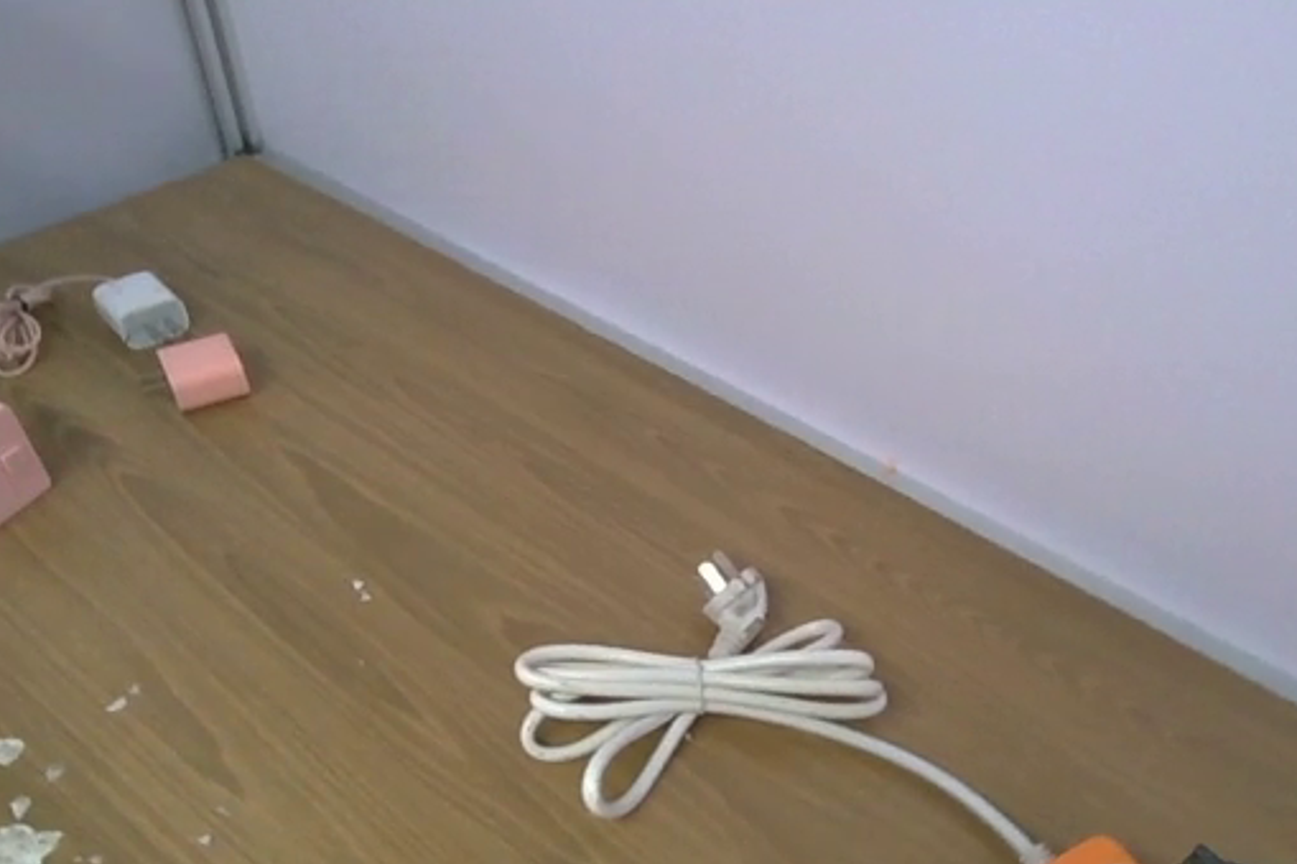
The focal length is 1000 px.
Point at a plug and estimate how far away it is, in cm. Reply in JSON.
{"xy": [136, 304], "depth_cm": 63.4}
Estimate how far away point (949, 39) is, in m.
0.462
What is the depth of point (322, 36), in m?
0.744
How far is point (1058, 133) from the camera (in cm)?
45.7
